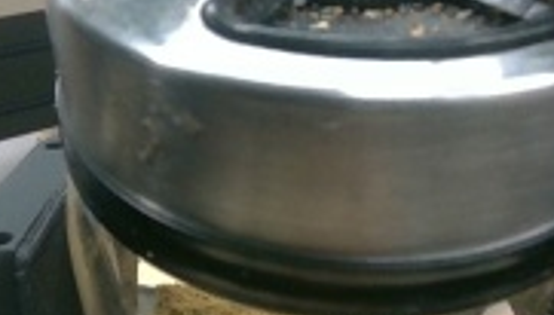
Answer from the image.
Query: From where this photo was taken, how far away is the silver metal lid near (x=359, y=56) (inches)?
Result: approx. 2.0 inches
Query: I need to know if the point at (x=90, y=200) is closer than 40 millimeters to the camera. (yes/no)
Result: no
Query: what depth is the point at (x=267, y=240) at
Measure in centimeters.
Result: approx. 5.5 centimeters
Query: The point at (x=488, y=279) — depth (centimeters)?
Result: approx. 5.9 centimeters
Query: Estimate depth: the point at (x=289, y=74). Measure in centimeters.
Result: approx. 4.9 centimeters
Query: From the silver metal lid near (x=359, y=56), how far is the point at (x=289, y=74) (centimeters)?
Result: approx. 0.6 centimeters
